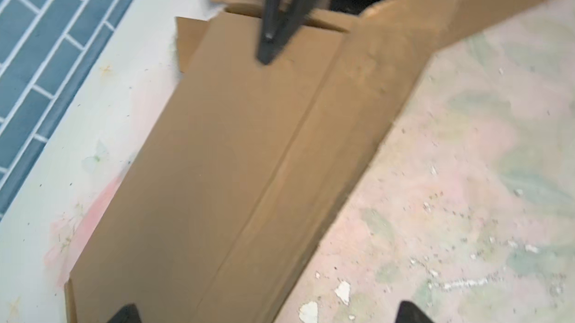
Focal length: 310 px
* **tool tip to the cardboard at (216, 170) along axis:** 11.2 centimeters
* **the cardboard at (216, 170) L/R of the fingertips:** left
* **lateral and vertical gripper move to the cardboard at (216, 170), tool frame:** left: 2.9 centimeters and down: 2.2 centimeters
